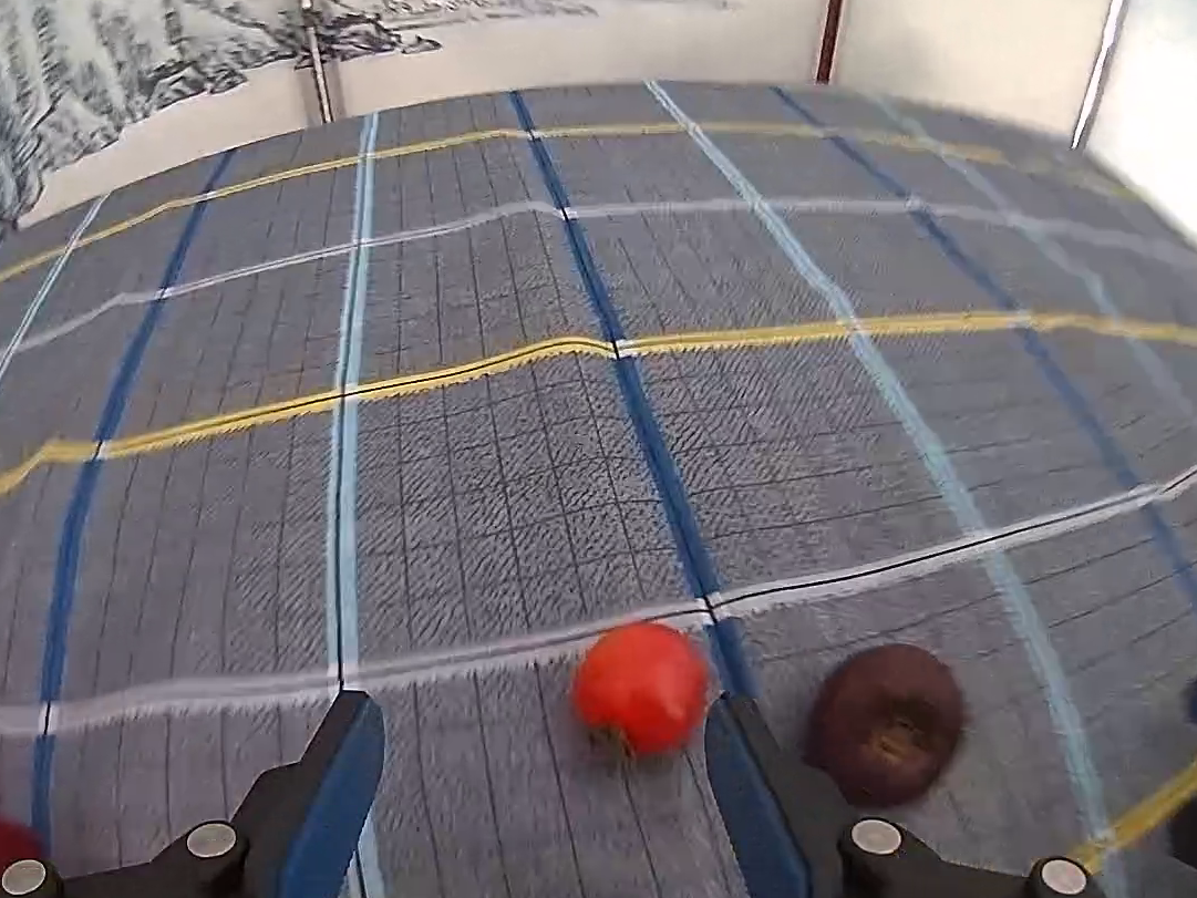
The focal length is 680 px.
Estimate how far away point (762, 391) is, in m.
0.235
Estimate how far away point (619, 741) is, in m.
0.150
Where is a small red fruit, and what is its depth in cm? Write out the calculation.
Pixel: (642, 687)
Edge pixels: (611, 741), (680, 629)
Span in the image = sqrt((680 - 611)^2 + (741 - 629)^2) = 132 px
Actual span ≈ 3.1 cm
Distance from the camera = focal length * actual span / span in the image = 680 * 3.1 / 132 = 16.0 cm
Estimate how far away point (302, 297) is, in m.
0.275
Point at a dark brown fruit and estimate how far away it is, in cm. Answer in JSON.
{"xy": [886, 736], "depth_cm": 14.0}
